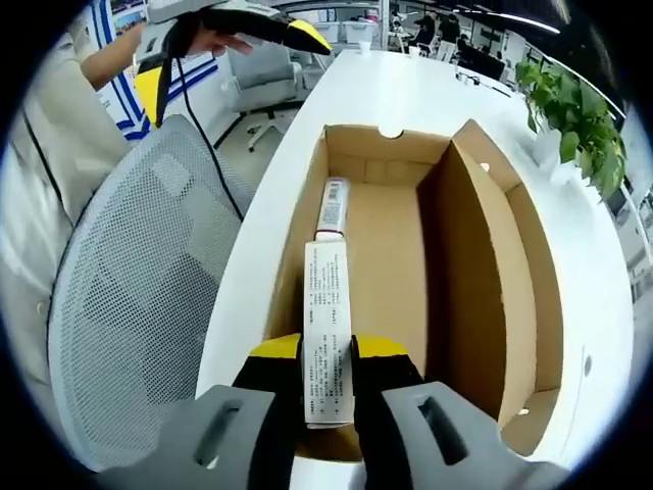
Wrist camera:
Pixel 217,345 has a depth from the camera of 19 centimetres.
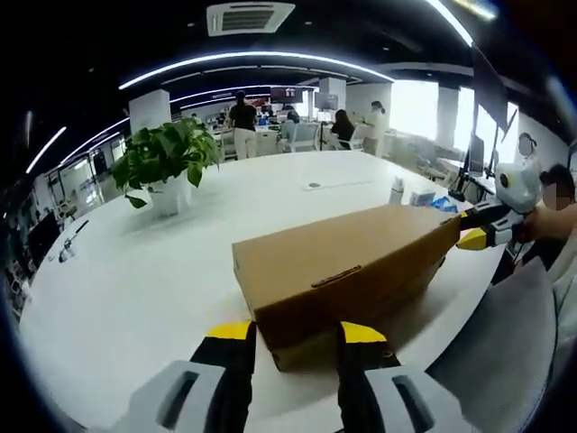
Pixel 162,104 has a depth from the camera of 320 centimetres.
